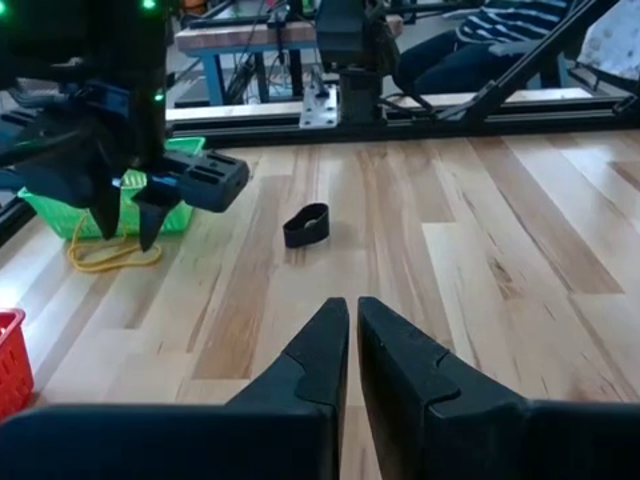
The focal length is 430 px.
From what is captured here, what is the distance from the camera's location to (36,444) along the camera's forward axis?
35 mm

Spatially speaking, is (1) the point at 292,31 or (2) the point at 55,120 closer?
(2) the point at 55,120

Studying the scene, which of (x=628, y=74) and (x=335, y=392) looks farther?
(x=628, y=74)

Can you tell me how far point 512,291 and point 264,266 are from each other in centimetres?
19.6

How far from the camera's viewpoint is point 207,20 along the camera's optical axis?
160.8 centimetres

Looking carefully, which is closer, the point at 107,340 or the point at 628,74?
the point at 107,340

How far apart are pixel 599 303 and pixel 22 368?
0.38 m

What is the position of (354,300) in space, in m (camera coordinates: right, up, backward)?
(0.025, -0.045, -0.324)

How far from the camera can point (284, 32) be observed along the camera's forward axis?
4.814 feet

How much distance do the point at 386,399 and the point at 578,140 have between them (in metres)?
0.57

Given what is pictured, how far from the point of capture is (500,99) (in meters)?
0.54

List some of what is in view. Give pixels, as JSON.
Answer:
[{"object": "black band", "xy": [307, 228]}]

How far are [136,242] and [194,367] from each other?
0.18 metres

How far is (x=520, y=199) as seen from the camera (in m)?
0.43

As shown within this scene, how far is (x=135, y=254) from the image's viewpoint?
1.285 ft

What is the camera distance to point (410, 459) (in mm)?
67

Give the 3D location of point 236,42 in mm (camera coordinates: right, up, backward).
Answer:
(-288, 682, -1486)

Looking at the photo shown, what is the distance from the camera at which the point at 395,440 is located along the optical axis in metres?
0.07
